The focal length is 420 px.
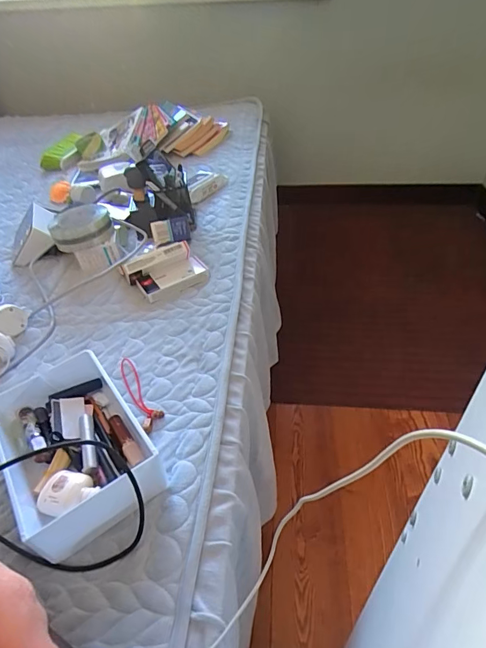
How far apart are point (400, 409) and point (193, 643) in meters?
0.85

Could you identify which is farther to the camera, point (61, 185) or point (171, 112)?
point (171, 112)

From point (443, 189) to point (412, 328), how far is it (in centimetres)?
89.8

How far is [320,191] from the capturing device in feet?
5.90

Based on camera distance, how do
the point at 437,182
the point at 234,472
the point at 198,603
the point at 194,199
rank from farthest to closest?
the point at 437,182
the point at 194,199
the point at 234,472
the point at 198,603

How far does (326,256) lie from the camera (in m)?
1.42

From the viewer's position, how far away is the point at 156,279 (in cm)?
78.0

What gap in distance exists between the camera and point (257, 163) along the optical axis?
115.6 cm

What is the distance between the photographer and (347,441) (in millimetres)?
1001

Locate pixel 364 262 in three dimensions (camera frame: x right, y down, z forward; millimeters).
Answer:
(407, -206, 1415)

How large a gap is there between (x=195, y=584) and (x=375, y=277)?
1186 millimetres

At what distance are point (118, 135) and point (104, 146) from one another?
0.06m

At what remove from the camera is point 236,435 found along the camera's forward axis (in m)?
0.54

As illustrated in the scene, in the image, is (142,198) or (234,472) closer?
(234,472)

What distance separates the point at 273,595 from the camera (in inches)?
31.68

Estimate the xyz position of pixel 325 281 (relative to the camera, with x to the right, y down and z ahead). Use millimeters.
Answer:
(276, -140, 1405)

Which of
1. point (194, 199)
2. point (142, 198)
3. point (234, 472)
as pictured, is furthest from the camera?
point (194, 199)

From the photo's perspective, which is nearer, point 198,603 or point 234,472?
point 198,603

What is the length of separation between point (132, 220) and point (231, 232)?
0.23 metres

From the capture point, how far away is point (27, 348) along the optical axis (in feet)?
2.33

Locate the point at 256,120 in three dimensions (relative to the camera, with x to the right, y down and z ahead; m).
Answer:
(0.045, -0.672, 1.395)

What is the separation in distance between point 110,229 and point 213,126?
60.4 cm

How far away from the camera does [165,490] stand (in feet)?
1.59
